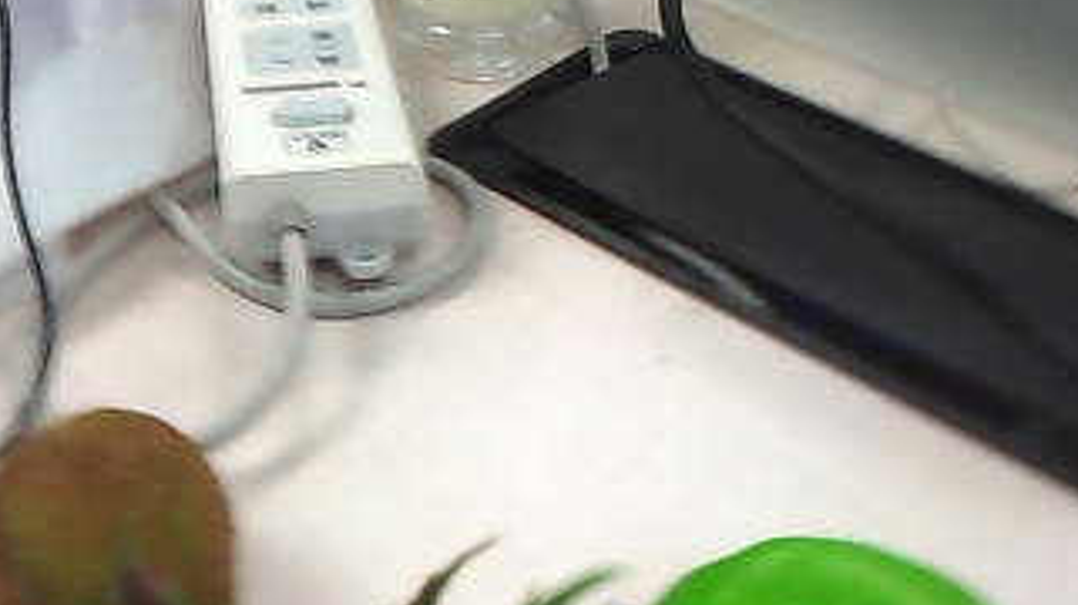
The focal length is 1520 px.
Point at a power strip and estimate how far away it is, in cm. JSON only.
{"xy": [313, 139], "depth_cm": 43.3}
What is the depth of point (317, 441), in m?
0.405
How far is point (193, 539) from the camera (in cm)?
32.4
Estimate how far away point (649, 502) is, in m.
0.389
